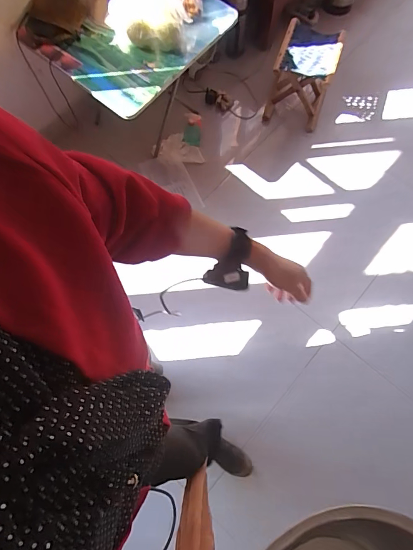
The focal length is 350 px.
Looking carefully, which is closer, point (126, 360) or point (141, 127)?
point (126, 360)

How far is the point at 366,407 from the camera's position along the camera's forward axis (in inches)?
50.95

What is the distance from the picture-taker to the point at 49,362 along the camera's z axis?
219mm

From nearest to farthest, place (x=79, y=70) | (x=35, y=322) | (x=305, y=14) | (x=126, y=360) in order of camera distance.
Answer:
(x=35, y=322)
(x=126, y=360)
(x=79, y=70)
(x=305, y=14)

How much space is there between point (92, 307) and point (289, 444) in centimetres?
122.7

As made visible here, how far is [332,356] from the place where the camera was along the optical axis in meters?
1.378

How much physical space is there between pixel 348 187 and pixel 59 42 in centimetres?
134.4

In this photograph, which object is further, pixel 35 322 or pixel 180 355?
pixel 180 355

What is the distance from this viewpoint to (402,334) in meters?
1.415

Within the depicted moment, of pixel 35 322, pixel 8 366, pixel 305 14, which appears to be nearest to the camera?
pixel 8 366

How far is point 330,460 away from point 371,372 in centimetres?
36.0

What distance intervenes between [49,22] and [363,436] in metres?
1.932

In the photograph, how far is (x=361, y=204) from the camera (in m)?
1.582

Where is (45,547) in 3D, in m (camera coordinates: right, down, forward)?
(-0.070, 0.119, 0.153)

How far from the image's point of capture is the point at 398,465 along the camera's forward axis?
3.947 ft

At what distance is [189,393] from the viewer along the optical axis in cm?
134.3

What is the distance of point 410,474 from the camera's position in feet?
3.959

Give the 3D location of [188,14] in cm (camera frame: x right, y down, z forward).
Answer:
(-6.6, -93.7, 125.2)

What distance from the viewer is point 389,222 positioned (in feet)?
5.078

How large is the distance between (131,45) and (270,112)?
74.8 cm

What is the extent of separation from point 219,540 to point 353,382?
0.720 metres

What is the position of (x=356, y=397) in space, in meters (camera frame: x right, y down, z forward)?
(0.565, 0.461, 1.312)

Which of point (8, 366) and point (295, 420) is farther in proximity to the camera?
point (295, 420)
